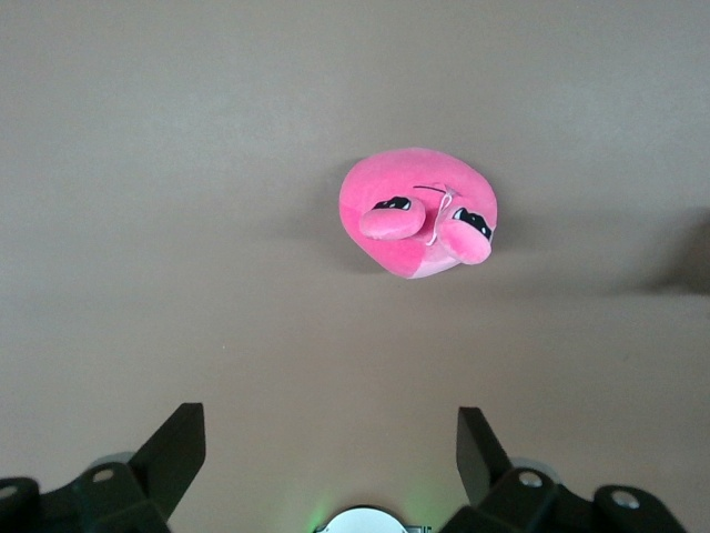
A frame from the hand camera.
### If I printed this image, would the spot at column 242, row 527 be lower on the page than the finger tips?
Yes.

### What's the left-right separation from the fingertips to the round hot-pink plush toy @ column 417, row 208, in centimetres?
6.5 cm right.

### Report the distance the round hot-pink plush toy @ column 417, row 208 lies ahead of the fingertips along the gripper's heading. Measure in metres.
~0.243 m.

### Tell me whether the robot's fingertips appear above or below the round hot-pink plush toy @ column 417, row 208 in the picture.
Below.

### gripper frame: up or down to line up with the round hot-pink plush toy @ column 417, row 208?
Up.

